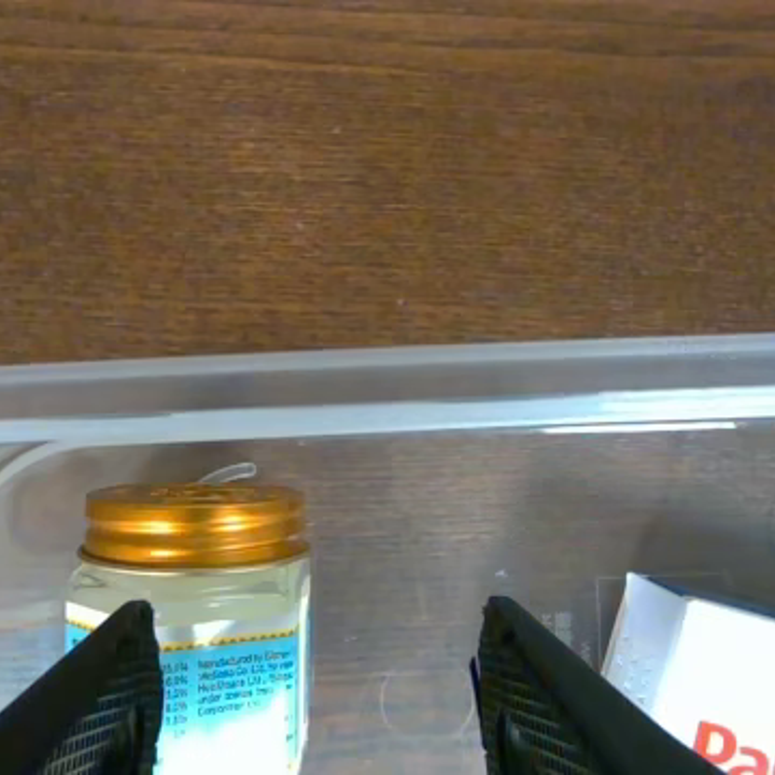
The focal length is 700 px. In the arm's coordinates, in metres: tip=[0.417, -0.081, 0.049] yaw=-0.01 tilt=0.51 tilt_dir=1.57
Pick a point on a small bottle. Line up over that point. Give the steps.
Small bottle: at (196, 547)
Spot straight below the gripper: (322, 597)
Offset right in the image ≈ -0.019 m
Offset up in the image ≈ 0.010 m
Image right, in the arm's axes = (cos(yaw), sin(yaw)) = (cos(-0.01), sin(-0.01)) = (1.000, -0.010)
Image up, in the arm's axes = (-sin(yaw), cos(yaw)) = (0.010, 1.000)
Move = offset right × image right + offset up × image up = -0.019 × (1.000, -0.010) + 0.010 × (0.010, 1.000) = (-0.019, 0.010) m
Goal = tip + move = (0.417, -0.081) + (-0.019, 0.010) = (0.398, -0.071) m
Length of the move = √((-0.019)² + 0.010²) = 0.021 m
Lined up already (within 0.02 m)? 0.021 ≥ 0.02, so no
